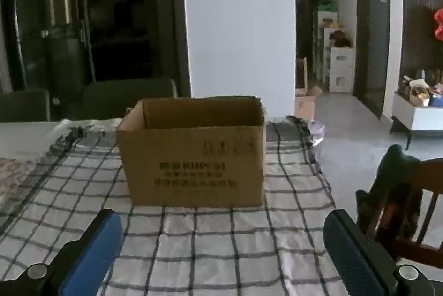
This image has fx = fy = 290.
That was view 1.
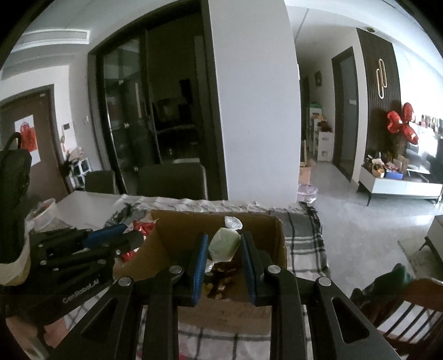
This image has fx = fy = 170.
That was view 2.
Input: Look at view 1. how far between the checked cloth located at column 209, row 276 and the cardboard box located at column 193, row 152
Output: I get 18.4cm.
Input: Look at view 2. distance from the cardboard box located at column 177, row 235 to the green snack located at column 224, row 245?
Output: The distance is about 22.1cm.
